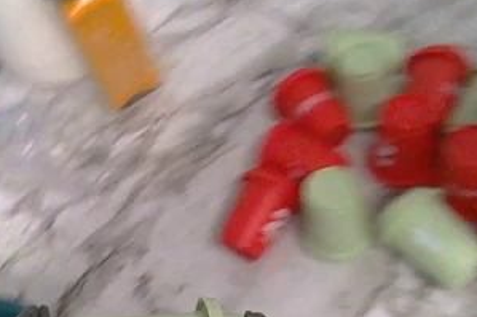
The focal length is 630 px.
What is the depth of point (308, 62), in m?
0.402
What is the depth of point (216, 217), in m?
0.359
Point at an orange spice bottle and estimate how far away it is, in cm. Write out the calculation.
Position in the image: (104, 27)
Endpoints: (71, 32), (125, 4)
Size in pixels = sqrt((125 - 71)**2 + (32 - 4)**2) = 61 px
Actual size ~ 3.7 cm
Depth = focal length * actual size / size in pixels = 630 * 3.7 / 61 = 38.2 cm
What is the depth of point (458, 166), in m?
0.282
